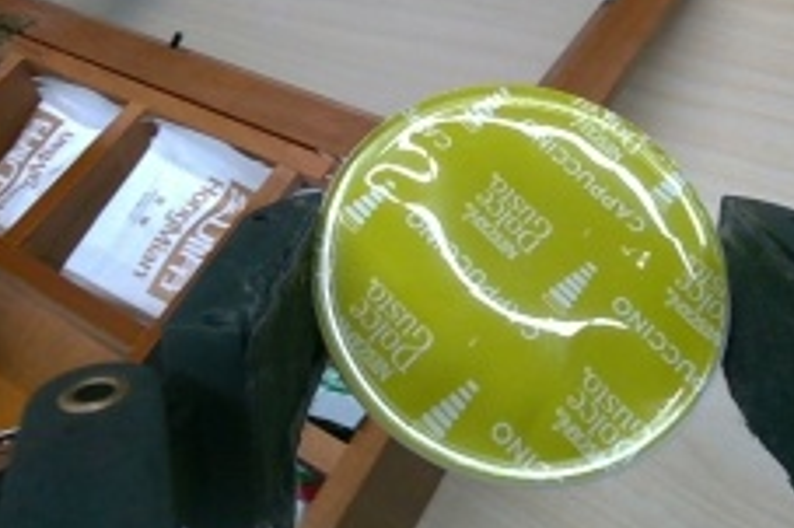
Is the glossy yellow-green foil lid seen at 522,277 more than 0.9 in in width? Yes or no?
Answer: yes
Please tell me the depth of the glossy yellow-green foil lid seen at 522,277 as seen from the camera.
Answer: Somewhere near 8.5 cm.
